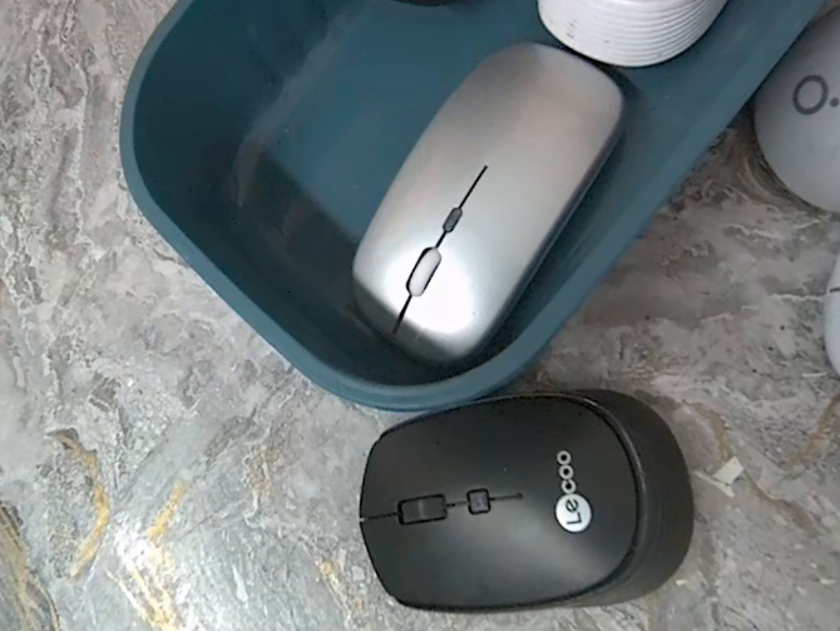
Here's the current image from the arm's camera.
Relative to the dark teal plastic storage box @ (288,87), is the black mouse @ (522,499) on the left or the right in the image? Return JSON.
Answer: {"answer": "right"}
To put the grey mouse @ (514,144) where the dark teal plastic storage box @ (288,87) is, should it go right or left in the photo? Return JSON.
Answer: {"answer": "left"}
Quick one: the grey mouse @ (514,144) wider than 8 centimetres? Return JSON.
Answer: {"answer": false}
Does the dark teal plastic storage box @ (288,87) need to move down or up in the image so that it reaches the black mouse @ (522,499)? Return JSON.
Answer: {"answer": "down"}
